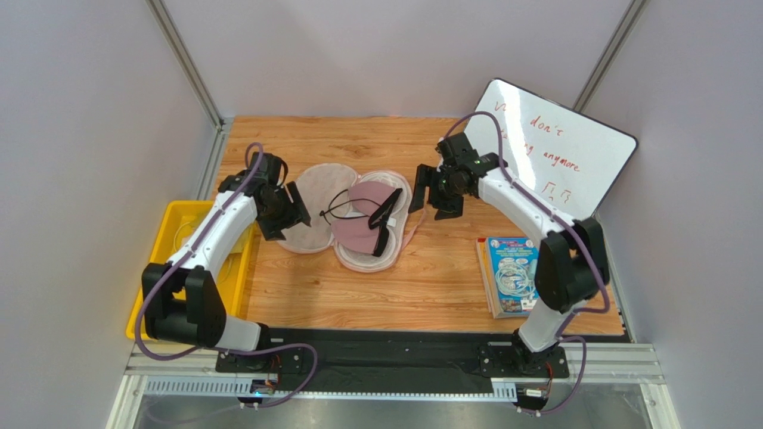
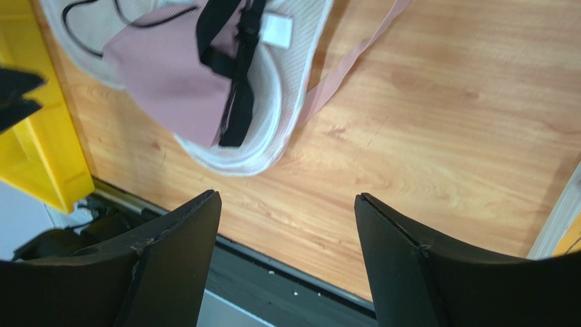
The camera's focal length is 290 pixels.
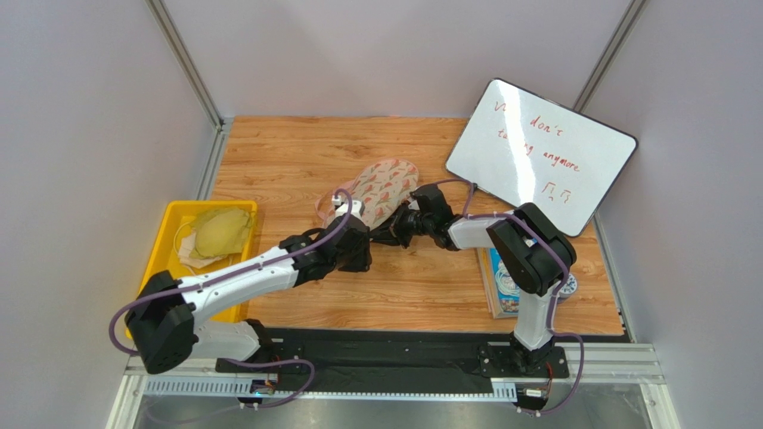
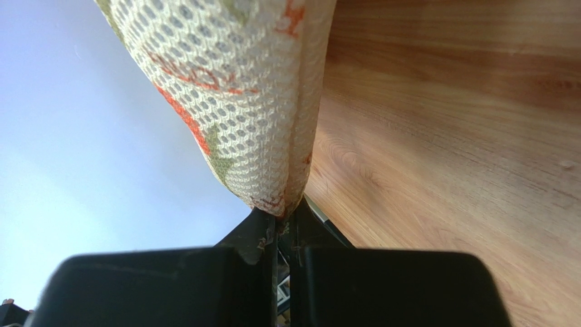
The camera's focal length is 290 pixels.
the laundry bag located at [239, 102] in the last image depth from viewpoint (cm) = 7.5
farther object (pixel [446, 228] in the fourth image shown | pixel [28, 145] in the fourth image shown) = pixel [28, 145] in the fourth image shown
